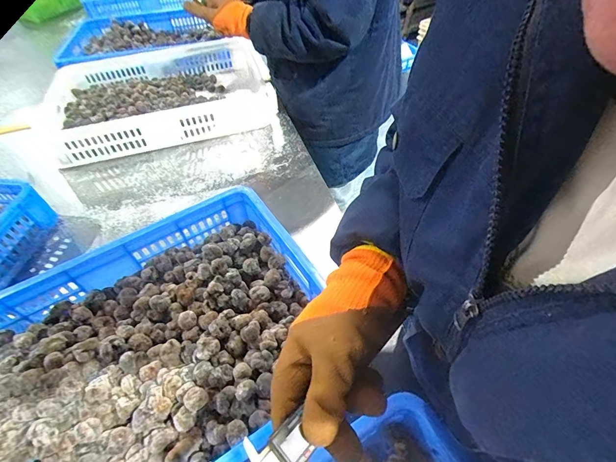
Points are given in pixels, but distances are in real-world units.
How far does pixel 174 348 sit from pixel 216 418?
0.118 m

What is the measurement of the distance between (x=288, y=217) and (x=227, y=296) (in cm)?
25.9

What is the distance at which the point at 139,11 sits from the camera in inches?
53.40

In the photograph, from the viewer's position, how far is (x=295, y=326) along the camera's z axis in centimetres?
28.3

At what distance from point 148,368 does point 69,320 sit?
177 millimetres

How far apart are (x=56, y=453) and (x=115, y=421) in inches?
2.81

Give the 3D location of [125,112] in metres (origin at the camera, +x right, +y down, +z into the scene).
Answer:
(-0.503, -0.328, 0.917)

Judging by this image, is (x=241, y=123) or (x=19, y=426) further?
(x=241, y=123)

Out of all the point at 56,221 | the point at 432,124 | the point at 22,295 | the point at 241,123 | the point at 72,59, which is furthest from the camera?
the point at 72,59

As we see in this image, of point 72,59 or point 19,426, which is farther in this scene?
point 72,59

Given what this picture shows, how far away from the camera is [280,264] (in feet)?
1.932

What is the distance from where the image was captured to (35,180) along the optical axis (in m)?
0.820

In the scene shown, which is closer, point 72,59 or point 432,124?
point 432,124

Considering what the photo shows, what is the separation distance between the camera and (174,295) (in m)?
0.558

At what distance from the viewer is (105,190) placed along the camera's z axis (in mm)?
790

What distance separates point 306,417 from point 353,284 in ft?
0.353

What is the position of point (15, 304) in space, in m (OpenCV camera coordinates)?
(-0.464, 0.117, 0.526)

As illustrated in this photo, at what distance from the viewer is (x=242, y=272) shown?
57.1 cm

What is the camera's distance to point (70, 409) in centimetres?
43.9

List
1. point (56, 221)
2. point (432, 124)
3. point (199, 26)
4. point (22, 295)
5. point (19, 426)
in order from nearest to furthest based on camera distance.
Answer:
point (432, 124) → point (19, 426) → point (22, 295) → point (56, 221) → point (199, 26)

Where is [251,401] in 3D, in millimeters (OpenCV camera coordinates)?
(-74, 224, 437)

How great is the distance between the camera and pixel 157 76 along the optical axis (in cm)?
103.5

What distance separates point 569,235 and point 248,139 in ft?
2.753
